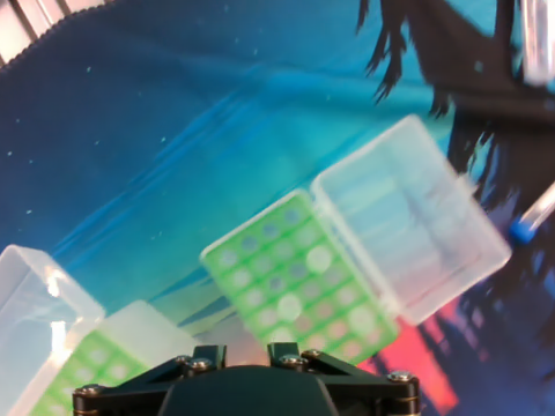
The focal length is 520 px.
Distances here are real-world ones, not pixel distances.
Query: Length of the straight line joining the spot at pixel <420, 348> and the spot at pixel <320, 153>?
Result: 20.7 centimetres
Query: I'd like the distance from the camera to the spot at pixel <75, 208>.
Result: 49.3 centimetres
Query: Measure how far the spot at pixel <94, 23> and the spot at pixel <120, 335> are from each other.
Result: 29.3 centimetres
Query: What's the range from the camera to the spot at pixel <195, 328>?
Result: 49.7 centimetres
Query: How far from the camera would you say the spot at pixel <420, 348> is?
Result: 50.0 centimetres
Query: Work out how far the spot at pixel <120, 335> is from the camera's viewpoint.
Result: 38.4 centimetres
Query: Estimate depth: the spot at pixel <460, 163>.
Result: 49.3 centimetres
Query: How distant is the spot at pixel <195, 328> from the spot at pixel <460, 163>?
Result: 29.3 centimetres
